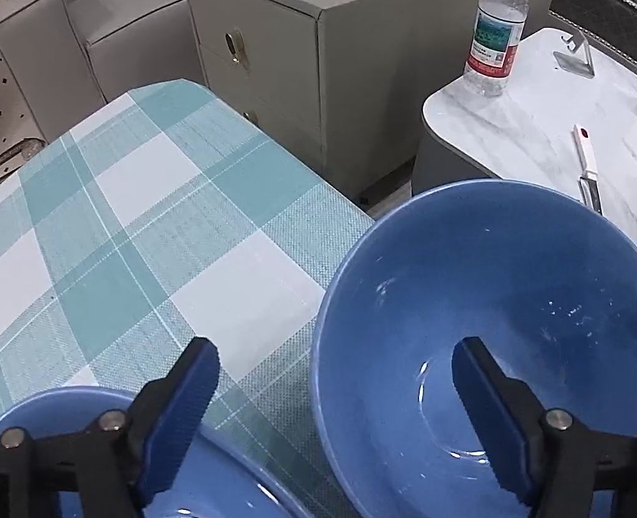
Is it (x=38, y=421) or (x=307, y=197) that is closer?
(x=38, y=421)

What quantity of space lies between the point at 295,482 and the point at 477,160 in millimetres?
377

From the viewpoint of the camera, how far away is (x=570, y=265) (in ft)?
0.534

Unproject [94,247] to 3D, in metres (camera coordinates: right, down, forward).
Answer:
(-0.172, -0.007, 0.255)

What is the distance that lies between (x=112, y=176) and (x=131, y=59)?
2.211 feet

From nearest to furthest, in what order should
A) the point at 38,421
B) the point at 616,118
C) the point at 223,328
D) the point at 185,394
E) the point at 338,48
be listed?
the point at 185,394, the point at 38,421, the point at 223,328, the point at 338,48, the point at 616,118

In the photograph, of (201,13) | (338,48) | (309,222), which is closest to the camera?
(309,222)

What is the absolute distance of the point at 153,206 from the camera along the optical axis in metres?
0.271

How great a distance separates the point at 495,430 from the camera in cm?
7.6

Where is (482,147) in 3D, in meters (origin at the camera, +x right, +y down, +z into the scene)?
(0.195, -0.132, 0.411)

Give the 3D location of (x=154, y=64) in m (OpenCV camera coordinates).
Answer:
(-0.416, -0.479, 0.799)

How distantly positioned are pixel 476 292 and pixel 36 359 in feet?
0.952

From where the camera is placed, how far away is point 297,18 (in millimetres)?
385

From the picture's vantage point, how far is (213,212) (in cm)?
26.5

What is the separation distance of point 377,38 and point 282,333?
392 mm

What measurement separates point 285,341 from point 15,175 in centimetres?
34.4

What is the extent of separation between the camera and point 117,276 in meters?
0.242

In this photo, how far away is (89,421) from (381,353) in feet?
0.409

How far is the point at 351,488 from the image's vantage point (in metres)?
0.102

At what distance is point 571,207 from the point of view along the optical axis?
0.153 meters

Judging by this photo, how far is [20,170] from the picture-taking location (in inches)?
12.11

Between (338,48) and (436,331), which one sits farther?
(338,48)

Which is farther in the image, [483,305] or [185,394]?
[483,305]
